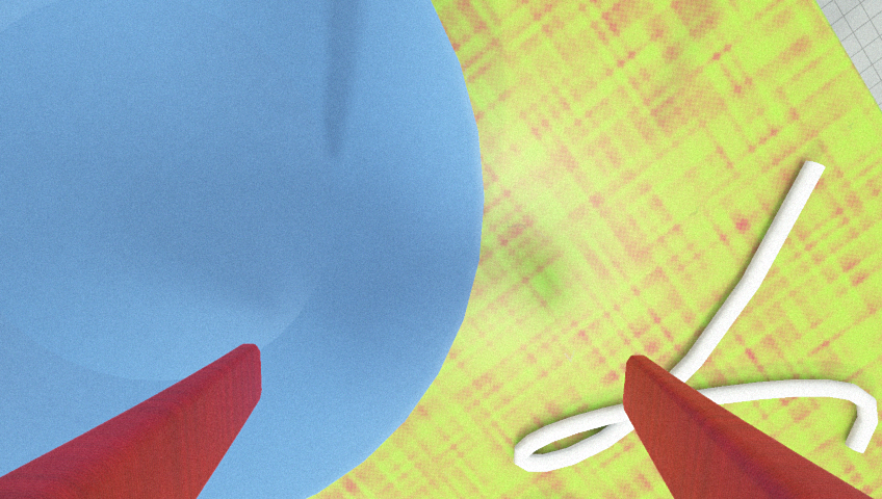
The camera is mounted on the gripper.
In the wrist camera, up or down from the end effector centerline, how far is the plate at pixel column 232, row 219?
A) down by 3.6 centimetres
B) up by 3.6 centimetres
B
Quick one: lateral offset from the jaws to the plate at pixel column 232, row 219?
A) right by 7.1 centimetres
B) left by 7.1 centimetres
B
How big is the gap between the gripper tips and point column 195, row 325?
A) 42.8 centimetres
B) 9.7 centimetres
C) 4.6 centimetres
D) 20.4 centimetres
B
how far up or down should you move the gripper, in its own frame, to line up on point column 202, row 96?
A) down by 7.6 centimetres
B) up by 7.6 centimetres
B
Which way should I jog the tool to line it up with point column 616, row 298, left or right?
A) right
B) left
A
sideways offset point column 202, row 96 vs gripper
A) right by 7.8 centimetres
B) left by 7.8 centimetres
B
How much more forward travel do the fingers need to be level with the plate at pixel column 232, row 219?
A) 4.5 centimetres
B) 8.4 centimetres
A
